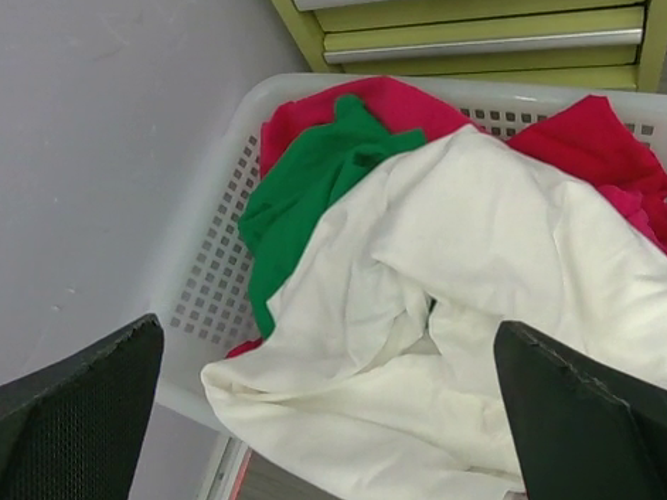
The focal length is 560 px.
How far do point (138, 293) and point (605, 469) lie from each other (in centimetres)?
35.5

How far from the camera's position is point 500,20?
409 millimetres

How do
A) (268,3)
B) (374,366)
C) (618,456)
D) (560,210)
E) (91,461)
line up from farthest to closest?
(268,3), (374,366), (560,210), (91,461), (618,456)

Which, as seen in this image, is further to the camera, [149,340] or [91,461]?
[149,340]

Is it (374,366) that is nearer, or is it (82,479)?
(82,479)

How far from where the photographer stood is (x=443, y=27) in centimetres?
42.7

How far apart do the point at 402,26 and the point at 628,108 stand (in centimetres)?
19.1

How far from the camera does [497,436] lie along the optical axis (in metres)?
0.30

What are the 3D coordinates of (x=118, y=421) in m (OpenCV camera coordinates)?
(-0.046, 0.037, 0.119)

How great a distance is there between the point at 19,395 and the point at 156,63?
318 mm

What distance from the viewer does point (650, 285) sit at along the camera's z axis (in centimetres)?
26.4

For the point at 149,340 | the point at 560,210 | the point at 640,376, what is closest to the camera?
the point at 149,340

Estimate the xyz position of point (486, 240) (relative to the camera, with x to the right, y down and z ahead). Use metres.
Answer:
(0.075, -0.005, 0.272)

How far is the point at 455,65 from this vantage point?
464 mm

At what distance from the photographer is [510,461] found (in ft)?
0.99

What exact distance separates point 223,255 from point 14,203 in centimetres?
16.3

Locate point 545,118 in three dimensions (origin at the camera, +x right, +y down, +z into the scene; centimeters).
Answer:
(13.7, -8.5, 35.6)

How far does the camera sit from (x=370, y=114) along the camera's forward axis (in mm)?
390

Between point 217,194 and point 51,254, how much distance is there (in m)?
0.14

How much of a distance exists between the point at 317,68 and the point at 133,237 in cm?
21.9

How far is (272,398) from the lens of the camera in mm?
329

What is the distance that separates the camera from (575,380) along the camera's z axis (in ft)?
0.33
